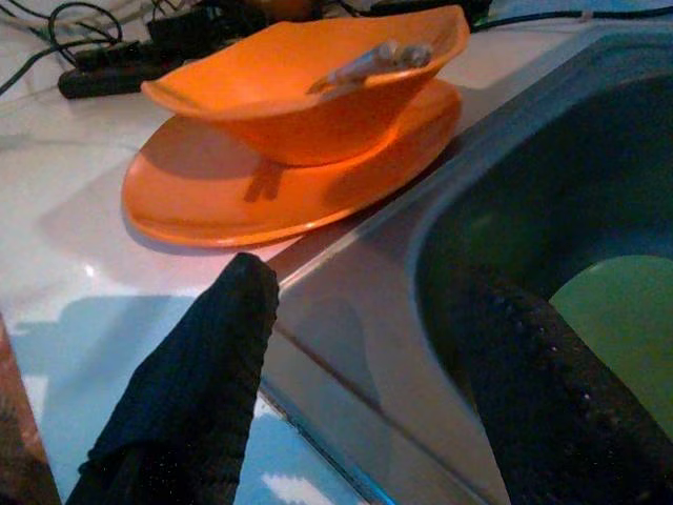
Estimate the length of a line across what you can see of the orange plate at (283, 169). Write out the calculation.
Physical span ≈ 20.1 cm
Opposite edges: (122, 193), (443, 147)
Apparent span = √((443 − 122)² + (193 − 147)²) = 324 px
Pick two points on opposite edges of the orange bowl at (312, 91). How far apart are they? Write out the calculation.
Physical span ≈ 14.0 cm
Opposite edges: (164, 106), (427, 81)
Apparent span = √((427 − 164)² + (106 − 81)²) = 264 px
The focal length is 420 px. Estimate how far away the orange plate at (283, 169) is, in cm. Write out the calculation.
Distance = focal length × physical span / apparent span = 420 × 20.1 / 324 = 26.1 cm
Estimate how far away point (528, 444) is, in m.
0.069
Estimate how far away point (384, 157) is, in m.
0.258
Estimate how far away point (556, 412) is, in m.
0.063
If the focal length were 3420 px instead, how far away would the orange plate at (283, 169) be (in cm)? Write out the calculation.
Distance = focal length × physical span / apparent span = 3420 × 20.1 / 324 = 212.2 cm
